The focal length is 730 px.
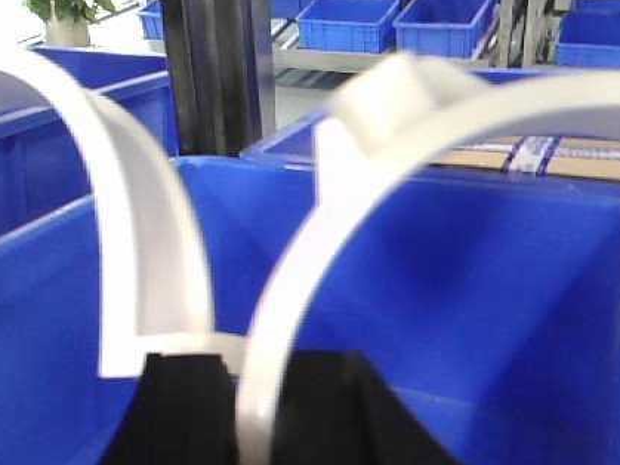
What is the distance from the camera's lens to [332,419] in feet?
0.316

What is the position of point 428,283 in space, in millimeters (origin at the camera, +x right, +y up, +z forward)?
(80, -34, 499)

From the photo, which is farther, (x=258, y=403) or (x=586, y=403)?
(x=586, y=403)

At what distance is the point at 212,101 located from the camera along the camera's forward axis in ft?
2.806

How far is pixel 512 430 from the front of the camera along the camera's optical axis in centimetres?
49.3

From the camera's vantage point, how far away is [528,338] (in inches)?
19.11

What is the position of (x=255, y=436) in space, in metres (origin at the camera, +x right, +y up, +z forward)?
(-0.007, -0.027, 0.097)

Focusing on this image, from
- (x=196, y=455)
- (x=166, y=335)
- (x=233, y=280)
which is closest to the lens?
(x=196, y=455)

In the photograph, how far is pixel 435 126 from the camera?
111mm

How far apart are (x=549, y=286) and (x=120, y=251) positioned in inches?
15.29

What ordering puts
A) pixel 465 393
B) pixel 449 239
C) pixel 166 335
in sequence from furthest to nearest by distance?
pixel 465 393 → pixel 449 239 → pixel 166 335

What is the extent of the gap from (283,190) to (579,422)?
0.246 meters

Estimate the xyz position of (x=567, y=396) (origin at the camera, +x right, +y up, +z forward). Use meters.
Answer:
(0.166, -0.105, 0.488)

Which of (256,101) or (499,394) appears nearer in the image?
(499,394)

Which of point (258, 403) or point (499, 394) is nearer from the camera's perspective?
point (258, 403)

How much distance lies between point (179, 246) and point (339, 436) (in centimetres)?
6.0

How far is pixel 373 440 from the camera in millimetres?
89

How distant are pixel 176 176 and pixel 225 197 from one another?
387 mm

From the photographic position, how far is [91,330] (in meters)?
0.454

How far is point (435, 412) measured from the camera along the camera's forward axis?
511 millimetres

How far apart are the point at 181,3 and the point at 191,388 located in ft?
2.495

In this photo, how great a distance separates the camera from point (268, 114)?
2.857 feet

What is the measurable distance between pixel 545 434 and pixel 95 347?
29.6 cm
